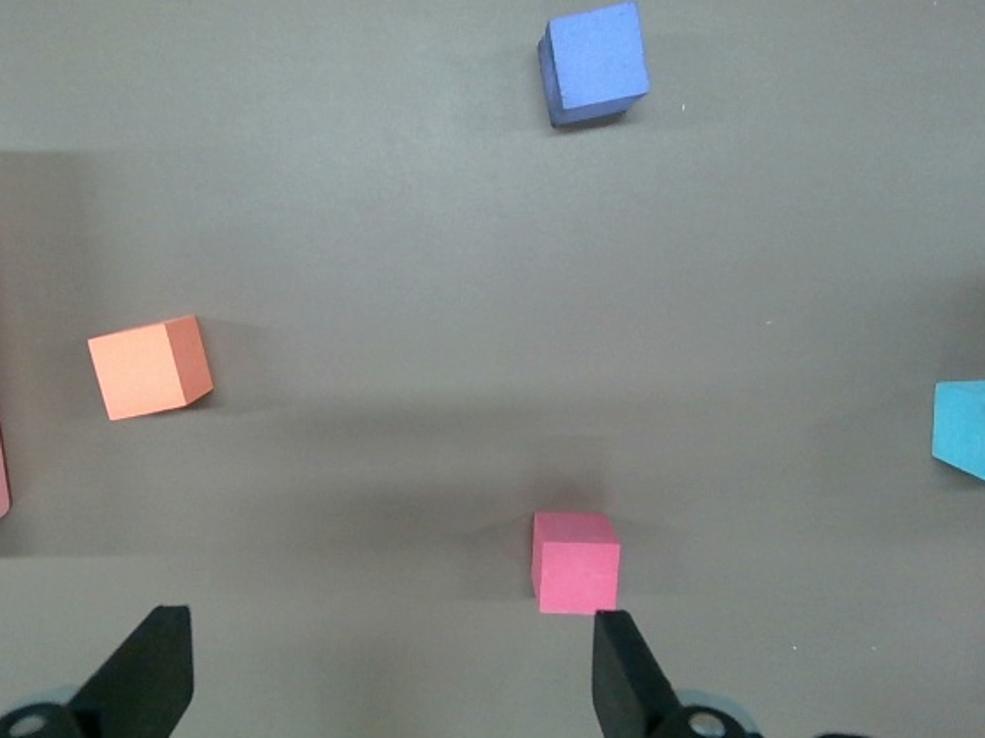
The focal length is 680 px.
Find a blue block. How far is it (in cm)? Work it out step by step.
Position in the image: (970, 426)
Edges: (963, 382), (963, 471)
Size in the image = 471 - 382 = 89 px
Actual size: about 6.9 cm
Distance = focal length * actual size / size in the image = 680 * 6.9 / 89 = 52.7 cm
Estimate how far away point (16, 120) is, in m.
0.52
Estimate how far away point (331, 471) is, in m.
0.57
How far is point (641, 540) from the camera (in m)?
0.57
